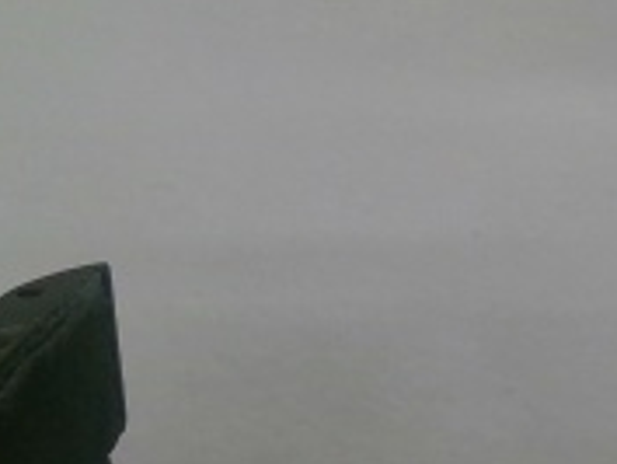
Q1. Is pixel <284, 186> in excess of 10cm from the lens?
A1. Yes.

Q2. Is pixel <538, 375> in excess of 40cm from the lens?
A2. No.

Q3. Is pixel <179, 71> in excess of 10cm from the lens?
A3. Yes.

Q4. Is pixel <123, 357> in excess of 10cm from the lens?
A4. Yes.

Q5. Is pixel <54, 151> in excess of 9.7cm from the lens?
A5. Yes.

